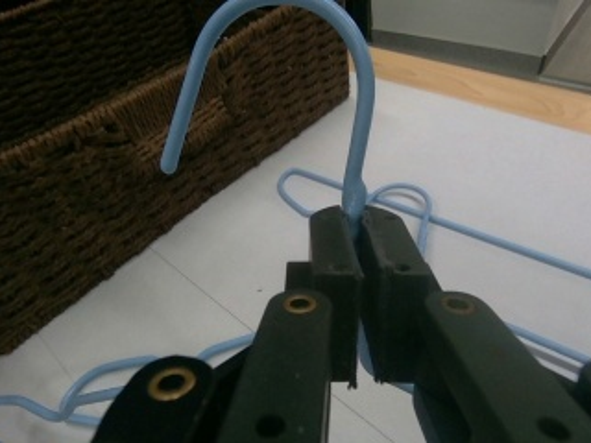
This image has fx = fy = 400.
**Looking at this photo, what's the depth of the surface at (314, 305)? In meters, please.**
approx. 0.070 m

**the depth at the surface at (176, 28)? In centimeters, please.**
approx. 51.7 cm

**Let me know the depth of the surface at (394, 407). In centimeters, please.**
approx. 20.9 cm

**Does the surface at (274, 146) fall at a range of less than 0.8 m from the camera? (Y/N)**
Y

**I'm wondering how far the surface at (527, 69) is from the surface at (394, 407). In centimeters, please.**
approx. 172.3 cm

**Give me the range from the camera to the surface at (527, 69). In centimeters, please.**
approx. 152.8 cm

